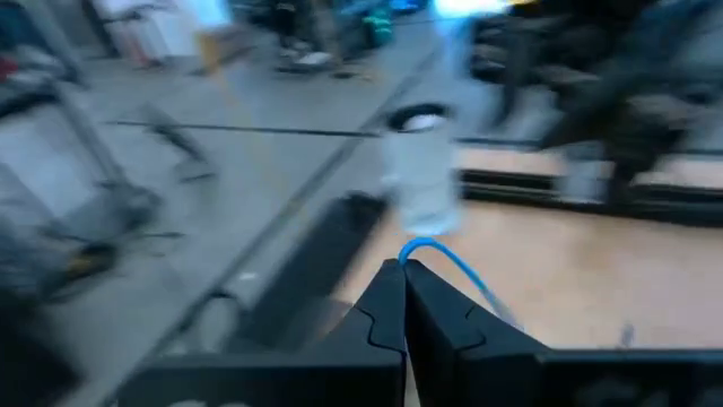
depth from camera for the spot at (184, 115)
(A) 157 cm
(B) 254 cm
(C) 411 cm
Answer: C
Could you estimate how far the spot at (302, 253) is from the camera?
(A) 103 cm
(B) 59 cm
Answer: A
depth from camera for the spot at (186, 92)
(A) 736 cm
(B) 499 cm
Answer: B
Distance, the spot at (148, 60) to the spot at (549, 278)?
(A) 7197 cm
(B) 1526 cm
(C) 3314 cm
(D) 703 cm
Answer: D
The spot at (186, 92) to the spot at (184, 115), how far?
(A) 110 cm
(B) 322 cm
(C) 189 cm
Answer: A
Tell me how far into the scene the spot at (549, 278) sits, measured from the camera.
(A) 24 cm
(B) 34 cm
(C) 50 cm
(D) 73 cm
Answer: C
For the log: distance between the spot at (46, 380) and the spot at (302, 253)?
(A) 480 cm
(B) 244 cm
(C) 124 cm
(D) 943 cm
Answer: C
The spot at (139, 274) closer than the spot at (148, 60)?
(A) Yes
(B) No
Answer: A
